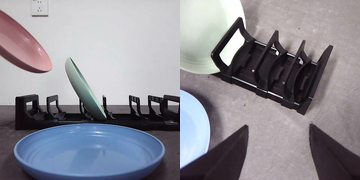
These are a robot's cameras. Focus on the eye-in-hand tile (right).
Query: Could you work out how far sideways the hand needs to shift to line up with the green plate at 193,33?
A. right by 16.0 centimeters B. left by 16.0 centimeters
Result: B
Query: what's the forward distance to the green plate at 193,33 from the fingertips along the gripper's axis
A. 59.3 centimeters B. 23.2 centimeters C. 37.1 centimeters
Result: B
